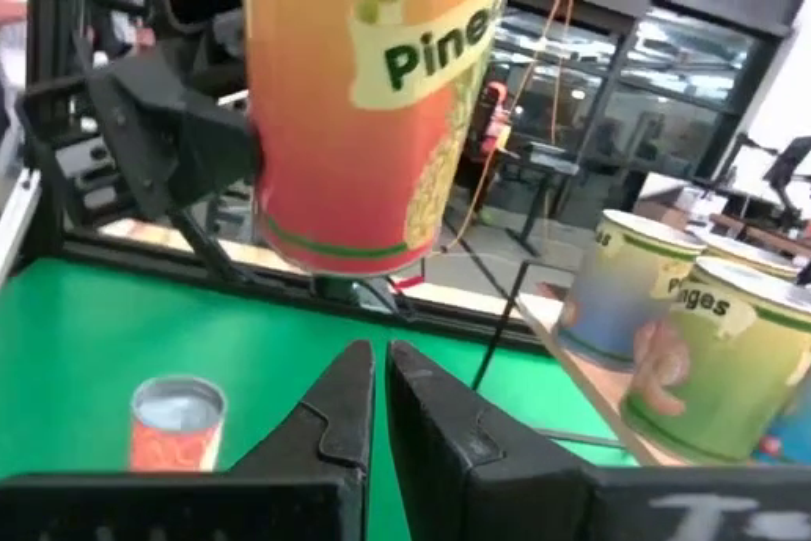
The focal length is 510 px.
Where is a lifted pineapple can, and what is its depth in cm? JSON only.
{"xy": [360, 128], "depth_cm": 12.5}
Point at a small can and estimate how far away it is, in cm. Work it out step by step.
Pixel: (176, 423)
Edges: (132, 423), (223, 423)
Apparent span = 223 - 132 = 91 px
True span ≈ 6.0 cm
Depth = focal length · true span / apparent span = 510 · 6.0 / 91 = 33.6 cm
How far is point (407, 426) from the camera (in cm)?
8.4
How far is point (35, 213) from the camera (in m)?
0.619
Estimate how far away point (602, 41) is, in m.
4.112
